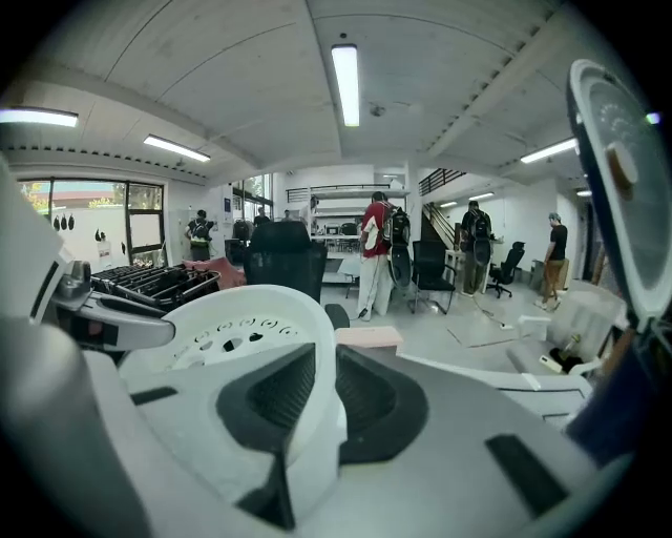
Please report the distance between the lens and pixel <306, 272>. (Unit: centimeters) about 90.2 centimeters
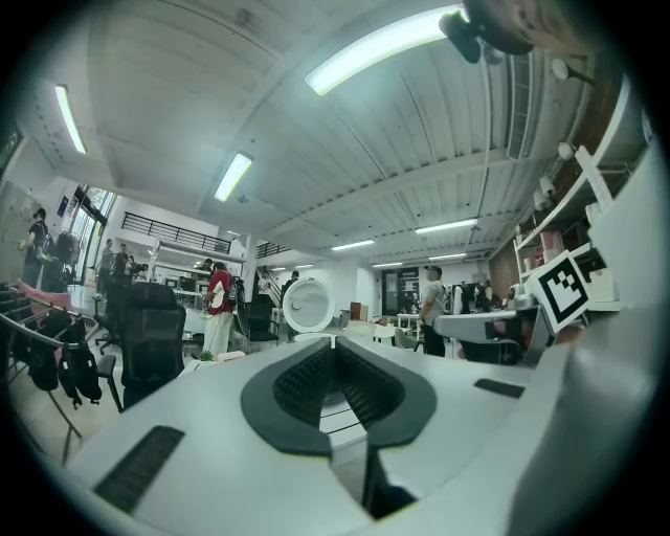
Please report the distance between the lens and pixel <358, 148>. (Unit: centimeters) about 165.5 centimeters
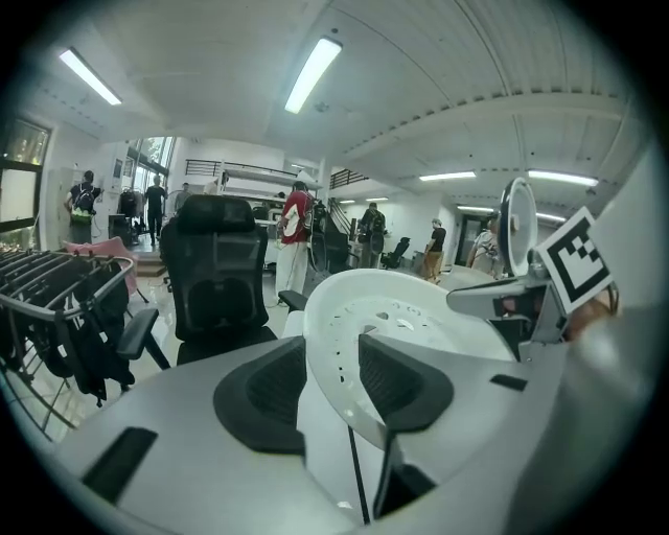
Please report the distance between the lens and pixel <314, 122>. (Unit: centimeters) about 218.1 centimeters
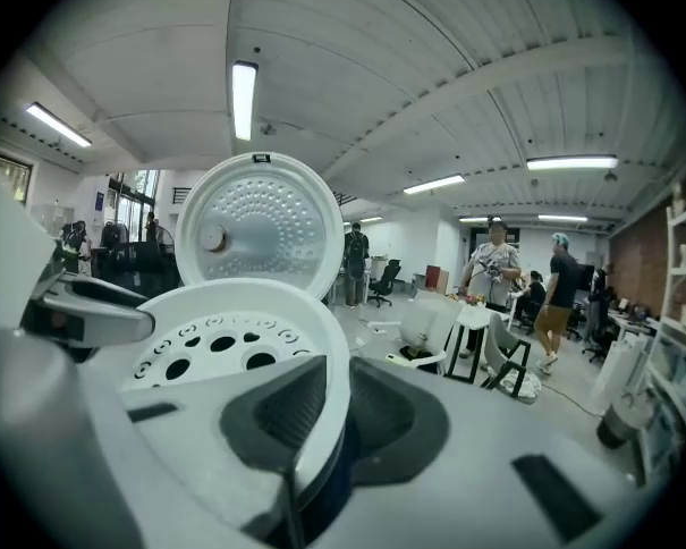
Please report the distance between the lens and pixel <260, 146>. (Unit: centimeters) about 231.4 centimeters
